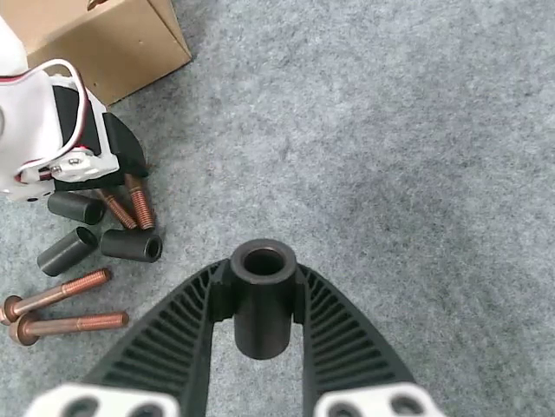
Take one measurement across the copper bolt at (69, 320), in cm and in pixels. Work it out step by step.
Real size ~ 6.9 cm
Endpoints: (10, 332), (117, 311)
Apparent size = sqrt((117 - 10)**2 + (332 - 311)**2) = 109 px
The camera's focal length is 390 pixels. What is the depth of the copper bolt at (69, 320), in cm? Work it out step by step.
Distance = focal length * real size / apparent size = 390 * 6.9 / 109 = 24.7 cm
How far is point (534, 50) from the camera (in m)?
0.233
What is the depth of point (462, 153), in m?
0.226
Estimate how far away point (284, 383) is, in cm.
21.3
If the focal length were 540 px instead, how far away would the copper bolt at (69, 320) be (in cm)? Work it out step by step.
Distance = focal length * real size / apparent size = 540 * 6.9 / 109 = 34.2 cm
